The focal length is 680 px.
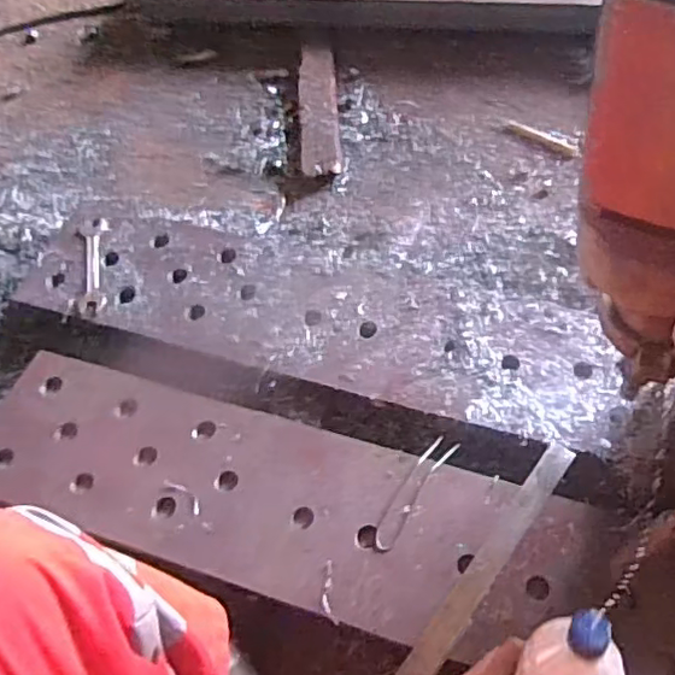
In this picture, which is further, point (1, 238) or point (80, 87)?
point (80, 87)

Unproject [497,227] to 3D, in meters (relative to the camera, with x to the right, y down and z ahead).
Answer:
(0.267, -0.183, 1.082)

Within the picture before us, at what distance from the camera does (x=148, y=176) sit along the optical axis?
1254mm

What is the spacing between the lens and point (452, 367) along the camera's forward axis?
879 mm

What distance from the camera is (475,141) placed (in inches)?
46.40

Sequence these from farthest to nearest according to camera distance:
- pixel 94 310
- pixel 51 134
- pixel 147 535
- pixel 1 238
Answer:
1. pixel 51 134
2. pixel 1 238
3. pixel 94 310
4. pixel 147 535

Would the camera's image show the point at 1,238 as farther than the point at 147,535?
Yes

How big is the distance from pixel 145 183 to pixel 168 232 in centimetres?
21.6

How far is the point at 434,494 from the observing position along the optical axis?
0.792 meters

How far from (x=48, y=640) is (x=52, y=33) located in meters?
1.330

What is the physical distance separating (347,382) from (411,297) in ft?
0.491

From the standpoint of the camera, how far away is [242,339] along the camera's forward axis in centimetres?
96.5

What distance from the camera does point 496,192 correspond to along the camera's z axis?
3.669 ft

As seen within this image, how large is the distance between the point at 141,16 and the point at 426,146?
24.34 inches

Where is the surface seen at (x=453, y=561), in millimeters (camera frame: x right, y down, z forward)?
(132, 243, 748)

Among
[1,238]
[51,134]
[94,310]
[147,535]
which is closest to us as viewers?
[147,535]

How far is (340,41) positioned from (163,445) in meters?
0.848

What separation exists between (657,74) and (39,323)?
0.921 metres

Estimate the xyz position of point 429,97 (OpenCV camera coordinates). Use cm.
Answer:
(18.0, -45.8, 125.7)

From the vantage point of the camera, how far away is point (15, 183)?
1.283 meters

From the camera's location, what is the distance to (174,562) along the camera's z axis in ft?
2.696

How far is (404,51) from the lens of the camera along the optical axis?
1319 mm

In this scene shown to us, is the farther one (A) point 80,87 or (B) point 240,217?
(A) point 80,87
